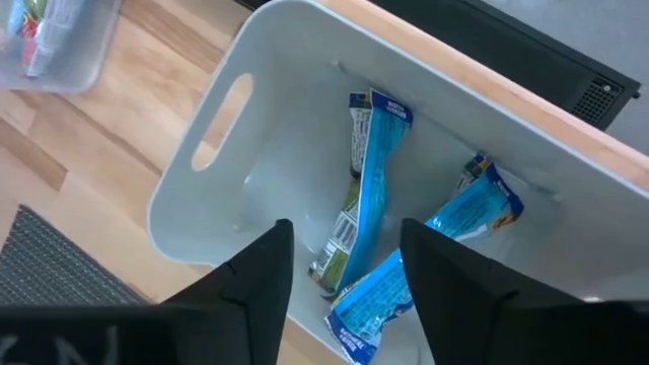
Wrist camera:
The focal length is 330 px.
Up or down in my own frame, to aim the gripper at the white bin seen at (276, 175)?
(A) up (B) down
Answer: B
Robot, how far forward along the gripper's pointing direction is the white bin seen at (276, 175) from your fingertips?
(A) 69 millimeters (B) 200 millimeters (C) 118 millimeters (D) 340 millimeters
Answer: C
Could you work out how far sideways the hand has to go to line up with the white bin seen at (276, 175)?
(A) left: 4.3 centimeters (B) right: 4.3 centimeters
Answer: A
